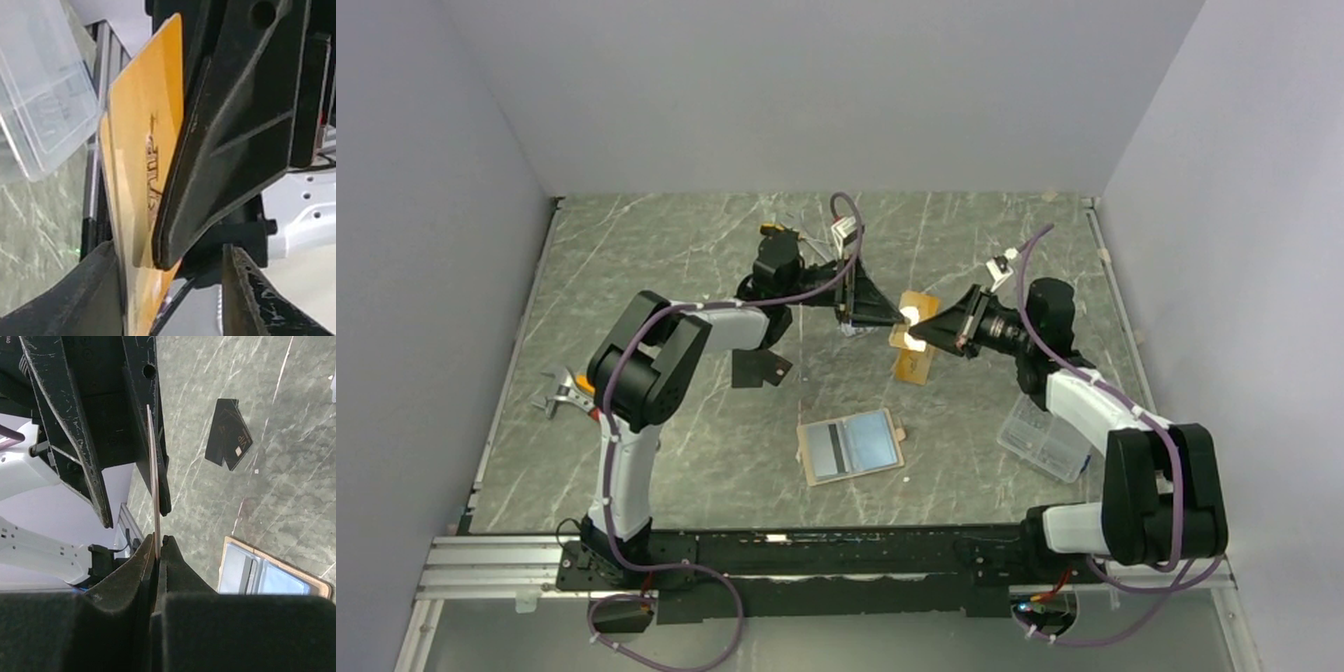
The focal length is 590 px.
Q1. Given the orange card at pixel column 141, row 162 and pixel column 59, row 184, return the one farther from the camera.
A1. The more distant is pixel column 59, row 184.

Q2. Please tell me the depth of pixel column 205, row 275 as seen from the camera.
A2. Roughly 49.5cm.

Q3. Where along the depth axis is pixel column 124, row 215, counting from the camera?
A3. Roughly 14.0cm.

Q4. Please report the distance between the lens and pixel column 227, row 170.
A4. I'd estimate 20.3cm.

Q5. Of pixel column 45, row 163 and pixel column 234, row 278, which has the smaller depth?
A5. The closer one is pixel column 234, row 278.

Q6. How far away from the viewer does pixel column 327, row 6 sit?
A6. Estimated at 21.1cm.

